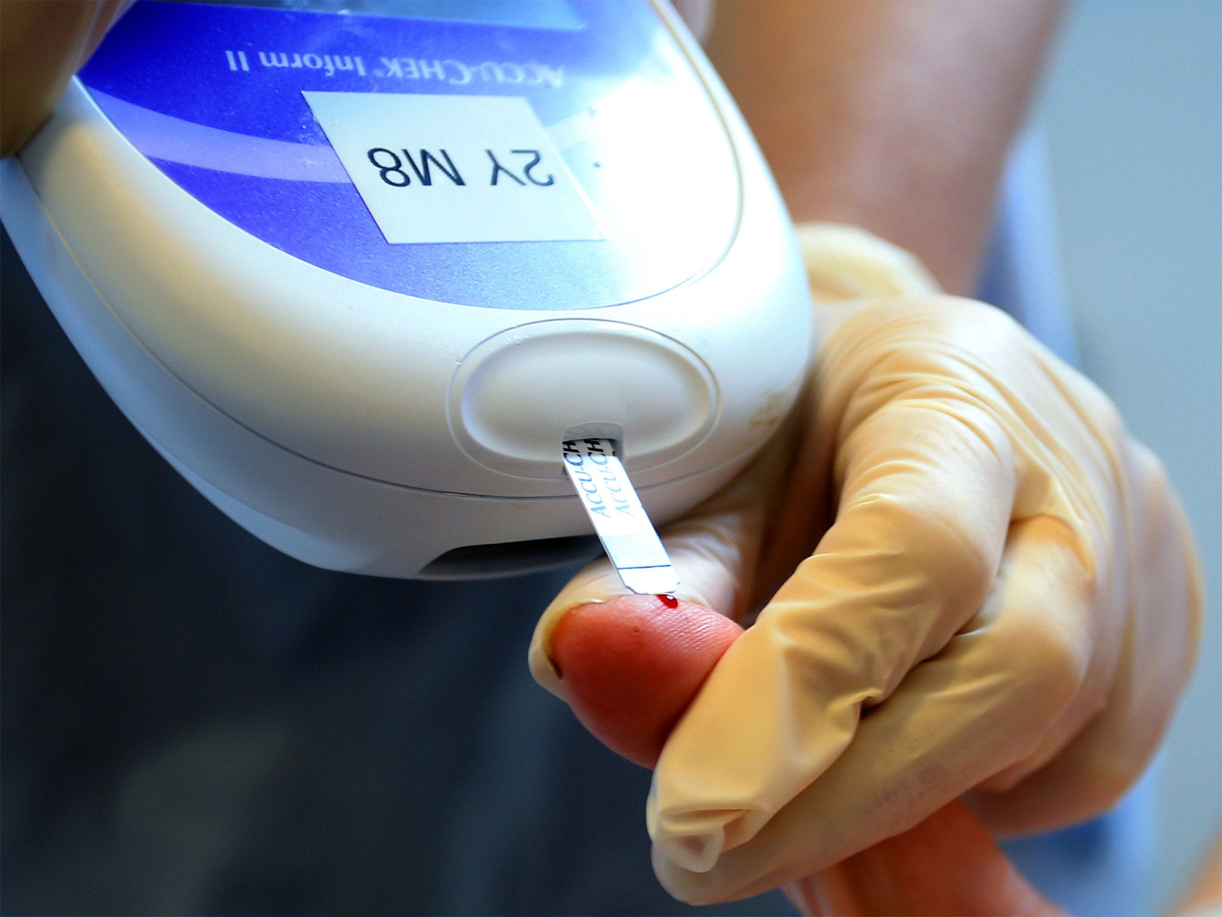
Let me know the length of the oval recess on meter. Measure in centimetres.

3.4 centimetres.

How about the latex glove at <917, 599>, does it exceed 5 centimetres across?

Yes.

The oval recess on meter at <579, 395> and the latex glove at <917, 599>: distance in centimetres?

4.9 centimetres.

